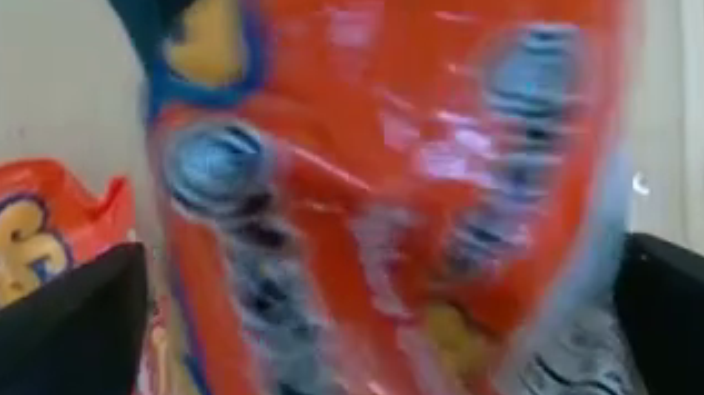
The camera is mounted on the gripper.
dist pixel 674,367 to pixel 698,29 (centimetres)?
23.6
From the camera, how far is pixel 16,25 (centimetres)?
25.5
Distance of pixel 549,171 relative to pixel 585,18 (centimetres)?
1.8
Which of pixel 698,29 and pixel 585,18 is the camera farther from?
pixel 698,29
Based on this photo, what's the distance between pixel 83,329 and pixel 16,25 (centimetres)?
20.9
